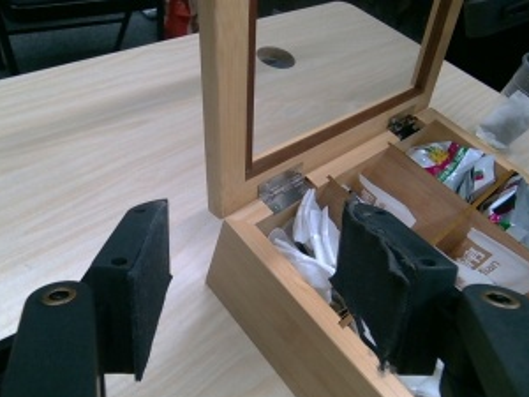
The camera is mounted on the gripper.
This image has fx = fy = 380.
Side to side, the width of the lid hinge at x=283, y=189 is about 1.9 cm.
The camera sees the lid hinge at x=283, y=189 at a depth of 23.1 cm.
